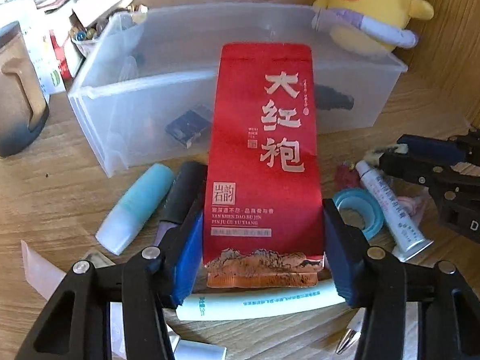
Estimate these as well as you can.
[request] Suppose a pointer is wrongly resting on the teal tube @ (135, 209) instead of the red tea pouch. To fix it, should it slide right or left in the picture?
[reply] right
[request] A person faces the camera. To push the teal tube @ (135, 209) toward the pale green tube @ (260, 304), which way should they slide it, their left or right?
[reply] left
